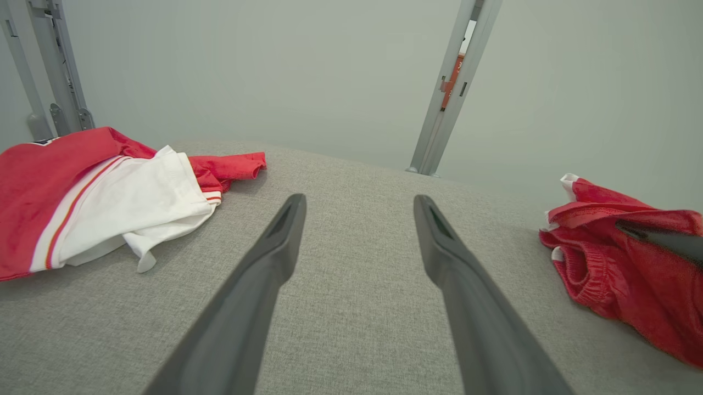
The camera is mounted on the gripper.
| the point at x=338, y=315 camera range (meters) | 0.22 |
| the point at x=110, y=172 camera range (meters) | 0.27 |
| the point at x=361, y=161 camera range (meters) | 0.81 |
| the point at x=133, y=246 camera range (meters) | 0.21 |
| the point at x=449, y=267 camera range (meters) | 0.08 |
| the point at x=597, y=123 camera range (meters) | 0.70 |
